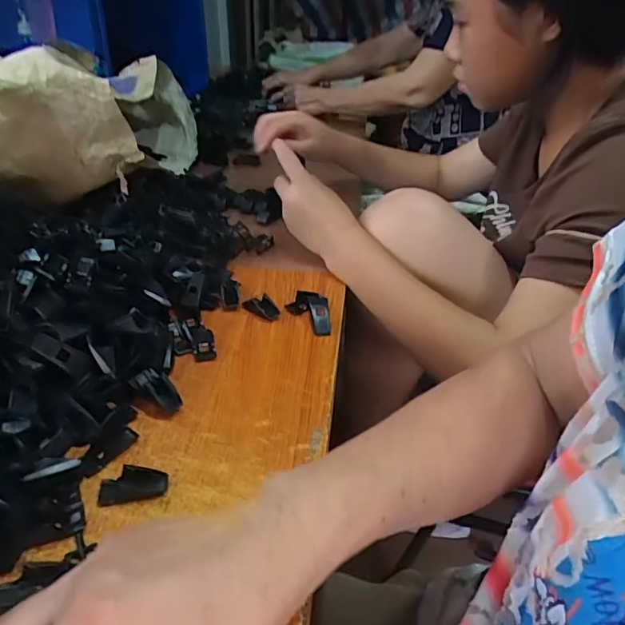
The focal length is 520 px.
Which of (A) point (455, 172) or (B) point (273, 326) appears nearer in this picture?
(B) point (273, 326)

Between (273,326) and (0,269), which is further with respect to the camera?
(273,326)

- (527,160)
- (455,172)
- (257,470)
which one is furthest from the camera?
(455,172)

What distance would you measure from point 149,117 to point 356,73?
3.166 feet

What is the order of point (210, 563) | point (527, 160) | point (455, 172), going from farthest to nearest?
point (455, 172) → point (527, 160) → point (210, 563)

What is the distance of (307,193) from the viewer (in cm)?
58.3

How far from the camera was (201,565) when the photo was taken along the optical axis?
0.206 m

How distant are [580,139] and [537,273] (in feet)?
0.495

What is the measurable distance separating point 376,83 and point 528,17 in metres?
0.719

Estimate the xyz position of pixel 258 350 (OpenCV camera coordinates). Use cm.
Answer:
(-4.8, 3.4, 46.3)

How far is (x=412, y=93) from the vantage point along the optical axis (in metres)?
1.191

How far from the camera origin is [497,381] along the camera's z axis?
1.070ft

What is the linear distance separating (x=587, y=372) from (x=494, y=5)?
19.69 inches

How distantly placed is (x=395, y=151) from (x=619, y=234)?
1.897 feet

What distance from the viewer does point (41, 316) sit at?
0.416 meters

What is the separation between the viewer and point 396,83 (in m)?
1.187

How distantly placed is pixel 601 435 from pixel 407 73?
110.9cm

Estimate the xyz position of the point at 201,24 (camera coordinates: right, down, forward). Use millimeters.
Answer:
(-310, -807, 1454)

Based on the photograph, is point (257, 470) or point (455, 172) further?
point (455, 172)

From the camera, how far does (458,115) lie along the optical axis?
1.319m

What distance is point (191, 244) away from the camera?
2.000 ft

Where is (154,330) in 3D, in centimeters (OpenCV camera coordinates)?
(-13.3, 1.5, 43.9)

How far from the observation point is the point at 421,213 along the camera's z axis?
1.918 feet
